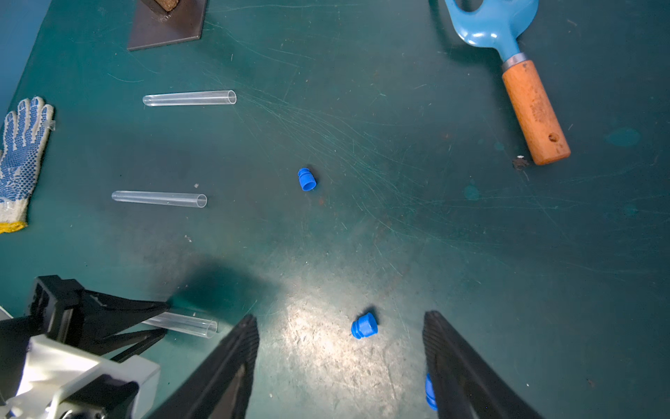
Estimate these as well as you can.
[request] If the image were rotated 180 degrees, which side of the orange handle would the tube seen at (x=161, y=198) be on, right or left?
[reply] right
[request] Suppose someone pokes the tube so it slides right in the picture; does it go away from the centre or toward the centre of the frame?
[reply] toward the centre
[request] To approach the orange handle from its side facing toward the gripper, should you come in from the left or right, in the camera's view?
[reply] left
